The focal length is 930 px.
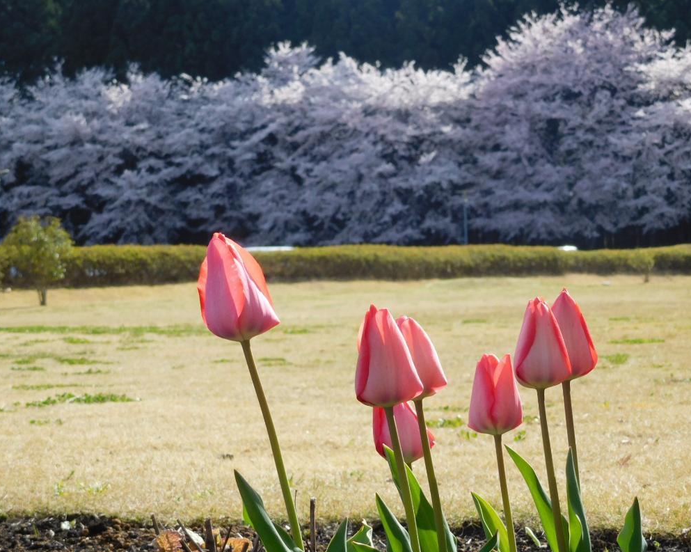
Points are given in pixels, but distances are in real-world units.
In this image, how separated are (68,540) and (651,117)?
25.0 metres

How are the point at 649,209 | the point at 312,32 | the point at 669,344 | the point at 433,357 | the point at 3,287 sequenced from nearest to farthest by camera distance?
1. the point at 433,357
2. the point at 669,344
3. the point at 3,287
4. the point at 649,209
5. the point at 312,32

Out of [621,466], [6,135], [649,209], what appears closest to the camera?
[621,466]

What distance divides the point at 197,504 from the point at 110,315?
1292 cm

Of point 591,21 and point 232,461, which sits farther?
point 591,21

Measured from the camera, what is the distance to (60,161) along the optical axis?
3117cm

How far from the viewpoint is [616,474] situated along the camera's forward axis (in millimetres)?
4179

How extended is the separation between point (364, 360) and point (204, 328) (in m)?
11.7

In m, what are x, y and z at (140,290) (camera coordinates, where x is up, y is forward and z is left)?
(-0.33, 20.70, 4.59)

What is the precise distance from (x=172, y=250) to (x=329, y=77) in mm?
10773

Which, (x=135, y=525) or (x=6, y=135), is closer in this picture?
(x=135, y=525)

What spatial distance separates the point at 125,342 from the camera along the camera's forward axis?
11.6 metres

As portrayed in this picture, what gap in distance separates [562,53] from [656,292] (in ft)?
35.8

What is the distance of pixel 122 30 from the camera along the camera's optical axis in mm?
36688

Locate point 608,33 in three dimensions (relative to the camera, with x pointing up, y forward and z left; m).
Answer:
(7.15, 27.39, -7.77)

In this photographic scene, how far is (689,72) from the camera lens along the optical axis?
26635 millimetres

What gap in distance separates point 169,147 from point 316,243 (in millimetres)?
6173

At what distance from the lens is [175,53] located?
36.2 metres

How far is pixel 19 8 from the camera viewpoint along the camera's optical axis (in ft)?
123

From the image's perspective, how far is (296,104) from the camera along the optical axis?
29948 mm

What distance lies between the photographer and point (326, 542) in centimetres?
321

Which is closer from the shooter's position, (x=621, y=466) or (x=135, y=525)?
(x=135, y=525)

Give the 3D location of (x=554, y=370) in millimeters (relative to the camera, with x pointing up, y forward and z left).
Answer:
(-164, 1612, -363)
